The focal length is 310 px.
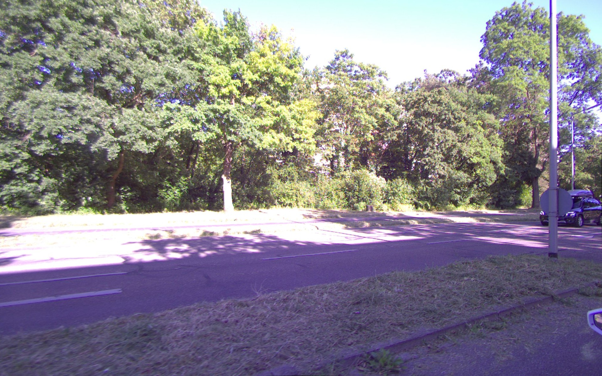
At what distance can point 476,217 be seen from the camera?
70.9ft

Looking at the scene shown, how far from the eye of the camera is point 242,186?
26763 mm

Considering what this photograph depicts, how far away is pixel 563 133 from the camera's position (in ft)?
108

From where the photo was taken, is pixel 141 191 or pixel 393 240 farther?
pixel 141 191

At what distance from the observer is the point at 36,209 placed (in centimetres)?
1753

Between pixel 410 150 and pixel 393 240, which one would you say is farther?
pixel 410 150

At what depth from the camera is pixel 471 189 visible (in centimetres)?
3338

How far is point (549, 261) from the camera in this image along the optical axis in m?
6.13

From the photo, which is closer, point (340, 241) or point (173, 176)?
point (340, 241)

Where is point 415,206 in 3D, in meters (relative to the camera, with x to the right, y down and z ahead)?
(11.02, 1.51, 30.21)

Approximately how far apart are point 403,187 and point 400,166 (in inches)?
623

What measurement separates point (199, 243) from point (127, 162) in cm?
1441

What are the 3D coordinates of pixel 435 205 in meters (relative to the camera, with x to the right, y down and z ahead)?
(12.72, 1.38, 29.68)

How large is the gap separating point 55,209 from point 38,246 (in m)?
11.1

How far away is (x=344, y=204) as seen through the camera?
1134 inches

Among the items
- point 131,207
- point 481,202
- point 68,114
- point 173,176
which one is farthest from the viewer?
point 481,202

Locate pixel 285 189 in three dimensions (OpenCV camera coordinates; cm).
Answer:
(-158, -8, 2714)

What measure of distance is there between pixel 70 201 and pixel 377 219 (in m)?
18.5

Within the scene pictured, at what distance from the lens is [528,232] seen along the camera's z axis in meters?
12.8

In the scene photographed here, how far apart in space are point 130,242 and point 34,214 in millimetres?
8641

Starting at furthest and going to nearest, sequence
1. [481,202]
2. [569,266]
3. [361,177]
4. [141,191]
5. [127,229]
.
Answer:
[481,202], [361,177], [141,191], [127,229], [569,266]

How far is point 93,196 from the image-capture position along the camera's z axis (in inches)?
712

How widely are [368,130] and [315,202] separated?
13.4m
